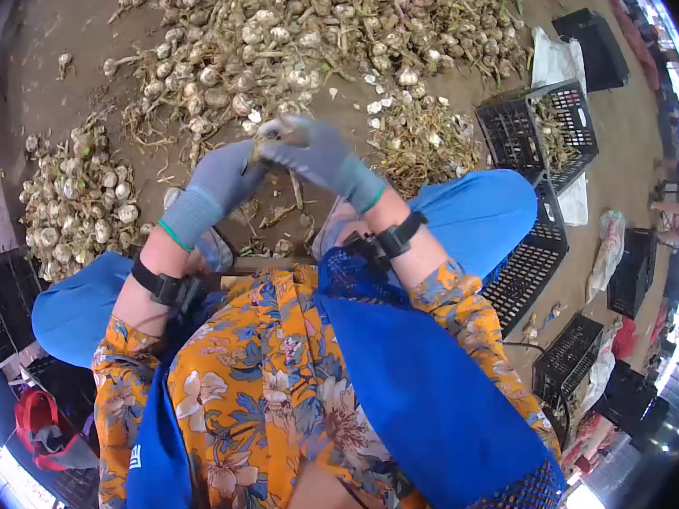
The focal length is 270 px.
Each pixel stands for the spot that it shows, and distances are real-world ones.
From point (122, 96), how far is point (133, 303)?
2.202 feet

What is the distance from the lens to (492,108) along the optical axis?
0.627 metres

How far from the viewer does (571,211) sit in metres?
0.810

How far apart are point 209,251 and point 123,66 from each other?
64.1cm

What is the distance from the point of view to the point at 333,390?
0.177 meters

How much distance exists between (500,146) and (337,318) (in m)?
0.810

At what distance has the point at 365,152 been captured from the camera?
0.661m

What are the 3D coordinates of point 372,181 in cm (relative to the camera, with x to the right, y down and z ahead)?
(3.9, -8.5, 30.7)

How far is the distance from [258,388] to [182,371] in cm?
6.3

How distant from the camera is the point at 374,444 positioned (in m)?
0.145

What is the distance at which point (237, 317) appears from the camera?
0.232 metres

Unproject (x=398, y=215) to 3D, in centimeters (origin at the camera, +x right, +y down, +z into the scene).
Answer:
(7.1, -4.7, 31.6)

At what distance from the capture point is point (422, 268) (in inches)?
12.75

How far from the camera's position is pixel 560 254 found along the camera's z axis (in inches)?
24.97

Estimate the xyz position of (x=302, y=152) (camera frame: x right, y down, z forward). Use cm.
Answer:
(-4.1, -11.4, 28.4)

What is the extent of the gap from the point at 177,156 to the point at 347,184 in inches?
20.76

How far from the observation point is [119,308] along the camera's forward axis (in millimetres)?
232
